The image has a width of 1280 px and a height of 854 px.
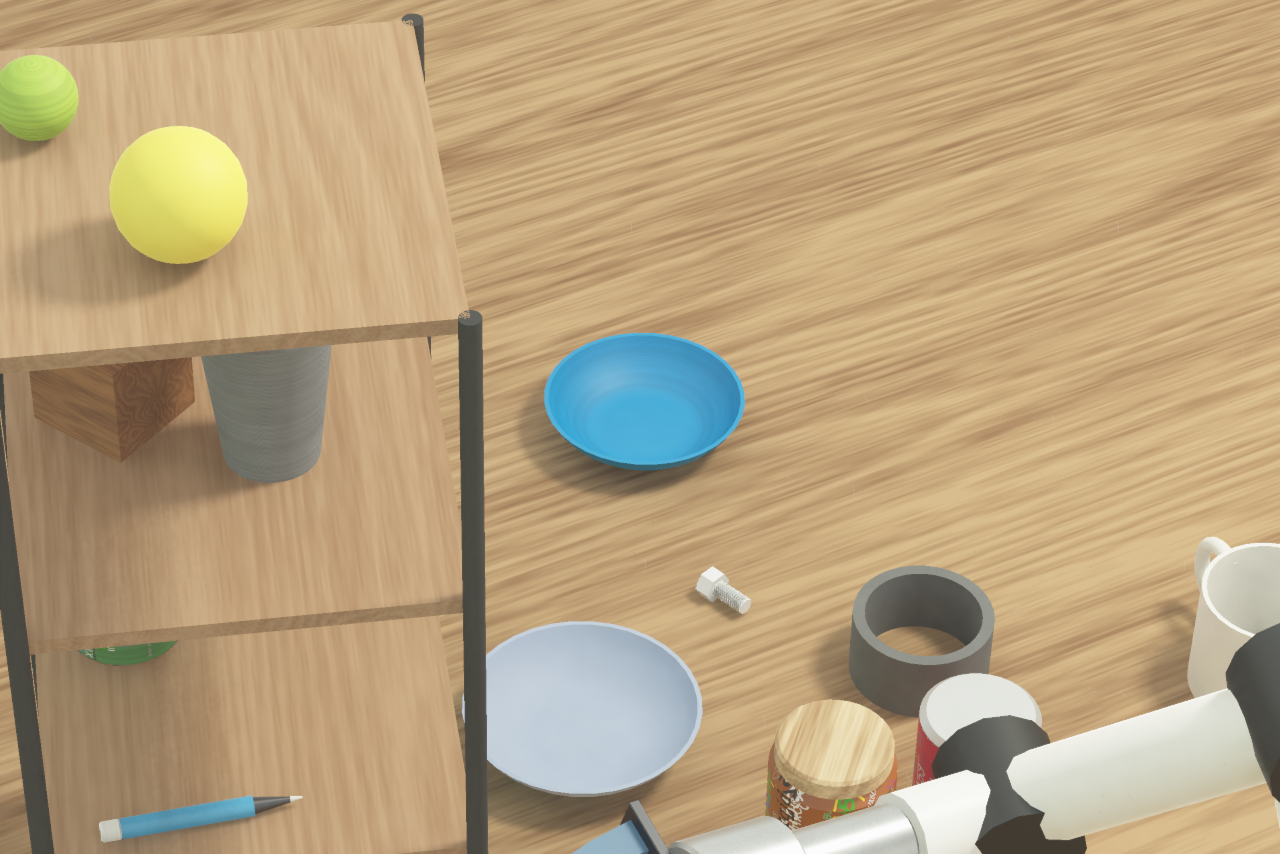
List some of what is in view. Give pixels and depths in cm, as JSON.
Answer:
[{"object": "ball", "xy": [37, 98], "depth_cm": 188.0}]

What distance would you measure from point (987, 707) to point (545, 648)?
0.314 meters

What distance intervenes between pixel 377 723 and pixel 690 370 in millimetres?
583

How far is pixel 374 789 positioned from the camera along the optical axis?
6.862ft

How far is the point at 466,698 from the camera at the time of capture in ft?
6.497

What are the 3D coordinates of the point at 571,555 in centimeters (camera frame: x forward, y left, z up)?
(252.3, 4.6, -8.6)

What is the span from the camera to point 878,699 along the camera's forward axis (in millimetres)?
2419

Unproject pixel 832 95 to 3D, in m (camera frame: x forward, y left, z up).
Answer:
(2.917, -0.149, 0.257)

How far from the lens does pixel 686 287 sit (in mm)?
2738

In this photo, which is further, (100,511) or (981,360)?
(981,360)

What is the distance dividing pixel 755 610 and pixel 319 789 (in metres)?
0.478

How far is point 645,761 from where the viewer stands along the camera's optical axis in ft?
7.787

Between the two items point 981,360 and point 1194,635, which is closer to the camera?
point 1194,635

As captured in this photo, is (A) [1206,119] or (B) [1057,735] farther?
(A) [1206,119]

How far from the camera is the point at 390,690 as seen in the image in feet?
7.052

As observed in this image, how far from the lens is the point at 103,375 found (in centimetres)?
197.4

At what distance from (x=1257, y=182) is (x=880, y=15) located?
34.6cm

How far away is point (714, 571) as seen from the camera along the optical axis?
8.161ft
